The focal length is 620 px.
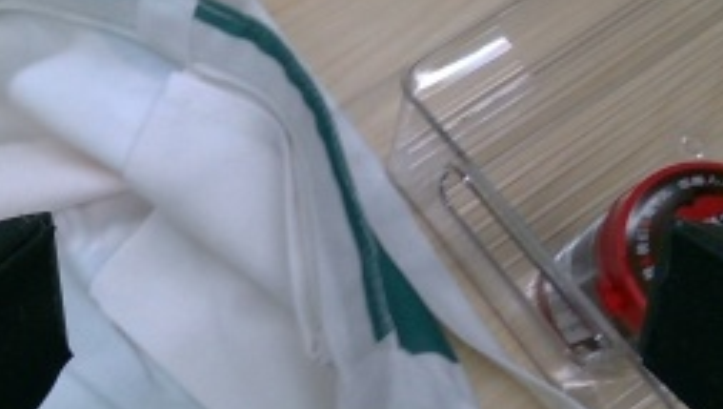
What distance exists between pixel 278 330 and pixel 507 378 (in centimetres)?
9.8

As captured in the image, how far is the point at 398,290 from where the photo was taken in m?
0.195

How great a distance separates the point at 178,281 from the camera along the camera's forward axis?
0.862 feet

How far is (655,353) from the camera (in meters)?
0.096

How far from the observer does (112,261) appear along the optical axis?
266 mm

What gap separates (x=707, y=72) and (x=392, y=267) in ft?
0.721

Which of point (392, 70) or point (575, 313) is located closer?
point (575, 313)

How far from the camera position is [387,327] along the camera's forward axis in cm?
18.4

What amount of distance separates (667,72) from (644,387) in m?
0.155

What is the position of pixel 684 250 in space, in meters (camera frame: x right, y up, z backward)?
(0.045, -0.007, -0.091)

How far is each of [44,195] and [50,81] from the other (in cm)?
4.9

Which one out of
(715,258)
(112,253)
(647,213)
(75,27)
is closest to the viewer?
(715,258)

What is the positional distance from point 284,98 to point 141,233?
9.3 centimetres

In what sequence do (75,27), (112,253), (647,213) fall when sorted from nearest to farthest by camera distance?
(647,213) → (75,27) → (112,253)

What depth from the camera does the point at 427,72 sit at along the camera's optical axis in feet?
1.034

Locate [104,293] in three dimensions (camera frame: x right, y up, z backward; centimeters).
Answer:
(-11.3, -3.9, -26.1)

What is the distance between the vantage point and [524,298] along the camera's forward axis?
27.7 centimetres

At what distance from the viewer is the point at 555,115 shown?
0.311 meters

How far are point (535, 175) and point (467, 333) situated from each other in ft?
0.286

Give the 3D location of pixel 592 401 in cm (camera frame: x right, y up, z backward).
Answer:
(9.6, -8.3, -26.3)

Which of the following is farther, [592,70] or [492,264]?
[592,70]

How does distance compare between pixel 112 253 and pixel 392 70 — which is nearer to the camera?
pixel 112 253

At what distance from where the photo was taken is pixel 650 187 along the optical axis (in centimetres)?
21.3
